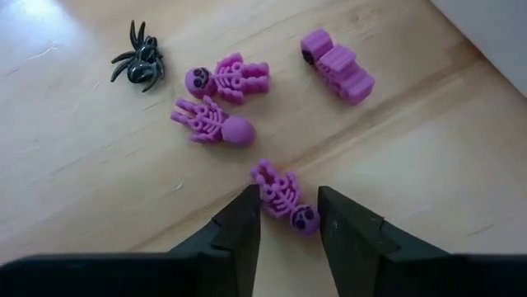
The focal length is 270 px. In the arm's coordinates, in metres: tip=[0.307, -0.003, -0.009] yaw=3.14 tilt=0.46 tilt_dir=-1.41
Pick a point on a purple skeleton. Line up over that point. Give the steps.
Purple skeleton: at (280, 191)
Going straight down, the gripper lands at: (290, 197)
Offset right in the picture ~ -0.004 m
Offset up in the picture ~ 0.002 m
Picture right, in the arm's axes = (cos(yaw), sin(yaw)) = (cos(3.14), sin(3.14)) = (-1.000, 0.002)
Picture up, in the arm's axes = (-sin(yaw), cos(yaw)) = (-0.002, -1.000)
Move = offset right * picture right + offset up * picture up = -0.004 * (-1.000, 0.002) + 0.002 * (-0.002, -1.000) = (0.004, -0.002) m
Goal = tip + move = (0.307, -0.003) + (0.004, -0.002) = (0.311, -0.005) m
Distance to move = sqrt(0.004**2 + (-0.002)**2) = 0.004 m
Lined up before the move (within 0.02 m)? 0.004 < 0.02, so yes
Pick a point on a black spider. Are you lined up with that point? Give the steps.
Black spider: at (140, 61)
Going straight down, the gripper lands at: (290, 197)
Offset right in the picture ~ -0.066 m
Offset up in the picture ~ 0.061 m
Picture right, in the arm's axes = (cos(yaw), sin(yaw)) = (cos(3.14), sin(3.14)) = (-1.000, 0.002)
Picture up, in the arm's axes = (-sin(yaw), cos(yaw)) = (-0.002, -1.000)
Move = offset right * picture right + offset up * picture up = -0.066 * (-1.000, 0.002) + 0.061 * (-0.002, -1.000) = (0.066, -0.061) m
Goal = tip + move = (0.307, -0.003) + (0.066, -0.061) = (0.373, -0.064) m
Distance to move = sqrt(0.066**2 + (-0.061)**2) = 0.090 m
Lined up (within 0.02 m)? 0.090 >= 0.02, so no
